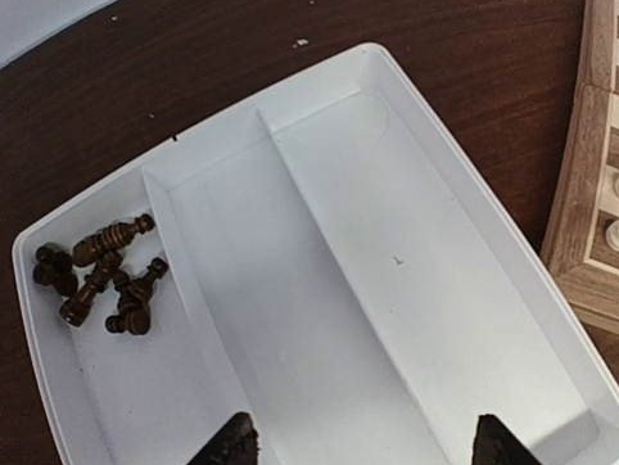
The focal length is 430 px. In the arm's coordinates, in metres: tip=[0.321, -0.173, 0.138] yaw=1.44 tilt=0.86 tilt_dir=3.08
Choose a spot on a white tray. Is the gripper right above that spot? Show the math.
White tray: pixel (353, 297)
Where the gripper would land: (382, 417)
Gap right in the picture ≈ -0.015 m
Gap up in the picture ≈ 0.064 m
Picture right, in the arm's axes = (cos(yaw), sin(yaw)) = (cos(1.44), sin(1.44)) = (0.130, 0.991)
Picture up, in the arm's axes = (-sin(yaw), cos(yaw)) = (-0.991, 0.130)
Move = gap right · picture right + gap up · picture up = -0.015 · (0.130, 0.991) + 0.064 · (-0.991, 0.130) = (-0.065, -0.007) m
Goal = tip + move = (0.321, -0.173) + (-0.065, -0.007) = (0.256, -0.180) m
Length of the move = √((-0.065)² + (-0.007)²) = 0.065 m
Lined up (within 0.02 m)? 0.065 ≥ 0.02, so no
